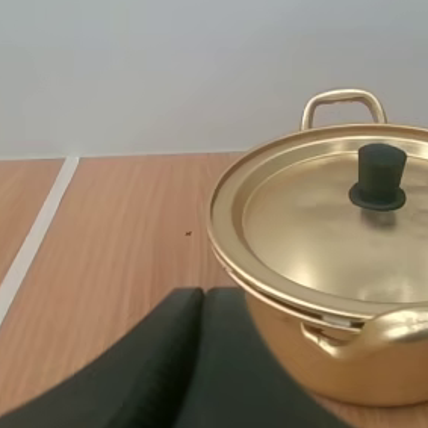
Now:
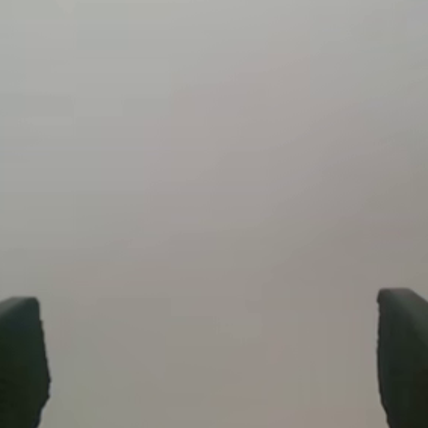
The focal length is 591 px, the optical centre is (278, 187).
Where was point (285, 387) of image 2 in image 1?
out of view
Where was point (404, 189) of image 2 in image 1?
out of view
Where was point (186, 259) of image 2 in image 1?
out of view
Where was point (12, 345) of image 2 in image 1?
on the gripper
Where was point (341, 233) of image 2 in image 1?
out of view
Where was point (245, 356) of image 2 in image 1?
out of view
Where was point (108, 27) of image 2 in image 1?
out of view
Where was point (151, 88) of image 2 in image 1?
out of view
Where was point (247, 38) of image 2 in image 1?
out of view
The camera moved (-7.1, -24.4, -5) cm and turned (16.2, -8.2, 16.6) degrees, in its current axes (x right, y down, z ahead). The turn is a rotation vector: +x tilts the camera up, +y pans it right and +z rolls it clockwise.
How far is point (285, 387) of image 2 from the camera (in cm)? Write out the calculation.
Same point in image 1: out of view, so can't triangulate
Estimated depth: about 48.2 cm
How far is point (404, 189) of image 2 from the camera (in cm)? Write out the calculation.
Same point in image 1: out of view, so can't triangulate
Estimated depth: about 43.8 cm
